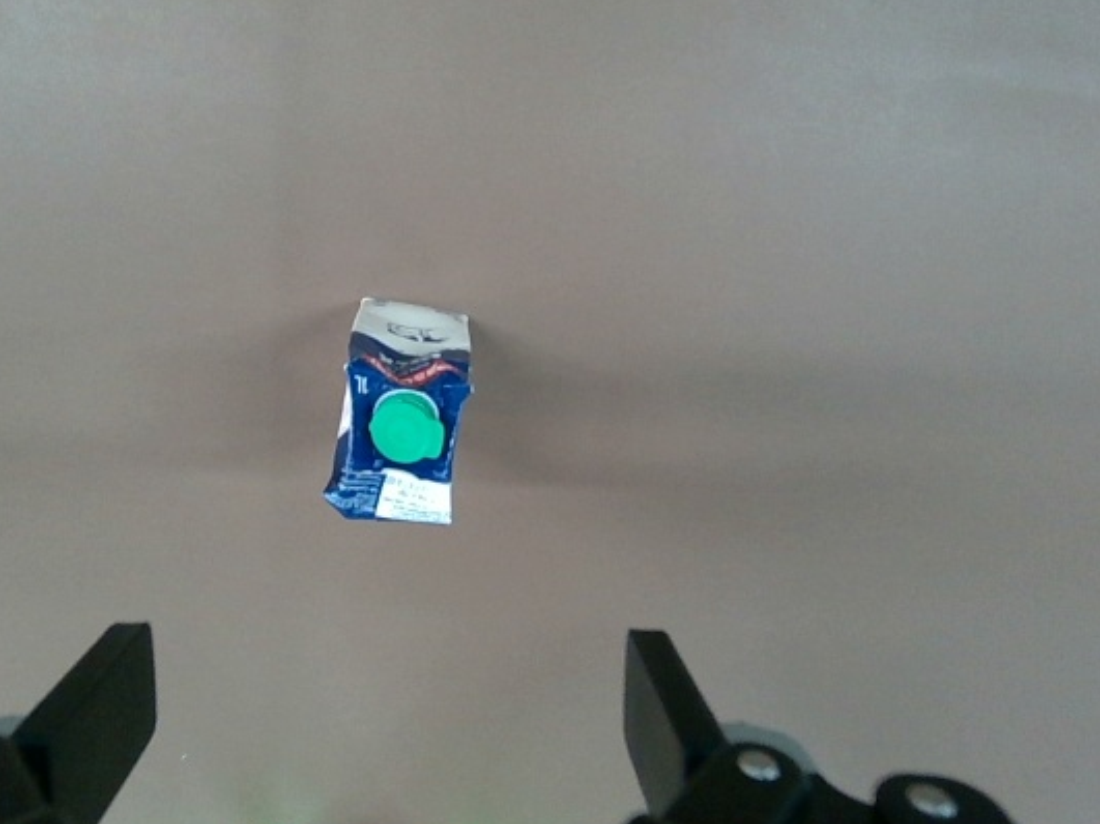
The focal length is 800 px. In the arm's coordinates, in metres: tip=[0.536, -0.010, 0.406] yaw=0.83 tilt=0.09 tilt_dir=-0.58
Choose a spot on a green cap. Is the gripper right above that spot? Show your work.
Green cap: at (407, 421)
Where the gripper would land: (416, 385)
Error right in the picture ≈ -0.004 m
Error up in the picture ≈ -0.015 m
Picture right, in the arm's axes = (cos(yaw), sin(yaw)) = (cos(0.83), sin(0.83)) = (0.675, 0.738)
Picture up, in the arm's axes = (-sin(yaw), cos(yaw)) = (-0.738, 0.675)
Move = error right * picture right + error up * picture up = -0.004 * (0.675, 0.738) + (-0.015) * (-0.738, 0.675) = (0.008, -0.013) m
New position = tip + move = (0.536, -0.010) + (0.008, -0.013) = (0.544, -0.023) m
Distance to move = sqrt(0.008^2 + (-0.013)^2) = 0.015 m
Lined up (within 0.02 m)? 0.015 < 0.02, so yes
